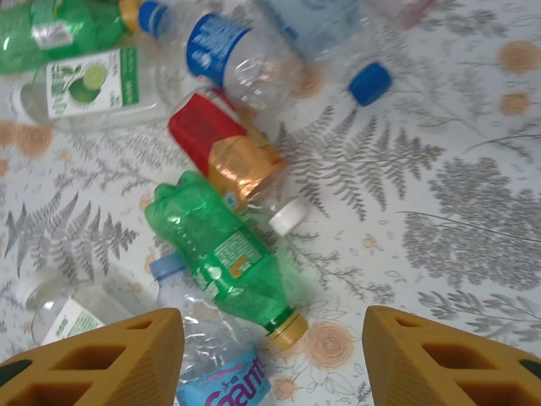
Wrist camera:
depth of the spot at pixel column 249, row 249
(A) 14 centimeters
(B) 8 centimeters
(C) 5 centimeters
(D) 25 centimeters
D
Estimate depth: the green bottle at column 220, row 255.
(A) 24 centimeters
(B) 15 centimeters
A
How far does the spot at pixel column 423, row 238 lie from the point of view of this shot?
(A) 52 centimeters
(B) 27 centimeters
B
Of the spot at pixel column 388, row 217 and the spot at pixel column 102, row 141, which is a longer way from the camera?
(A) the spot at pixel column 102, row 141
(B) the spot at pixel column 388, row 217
A
